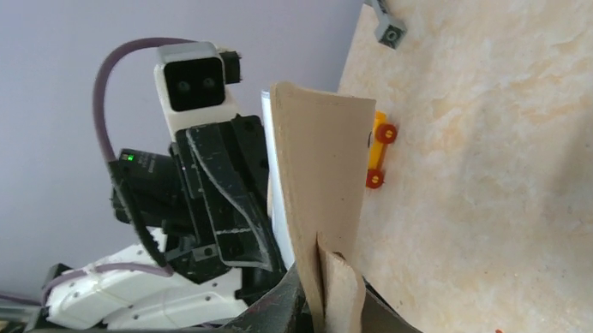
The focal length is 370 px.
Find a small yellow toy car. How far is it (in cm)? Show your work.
Position in the image: (383, 128)
Edge pixels: (372, 188), (386, 122)
Apparent span = sqrt((386 - 372)^2 + (188 - 122)^2) = 67 px
Physical span ≈ 9.1 cm
Depth = focal length * physical span / apparent span = 370 * 9.1 / 67 = 50.3 cm
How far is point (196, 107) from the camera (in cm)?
27.6
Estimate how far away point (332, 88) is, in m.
0.76
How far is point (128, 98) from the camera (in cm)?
63.8
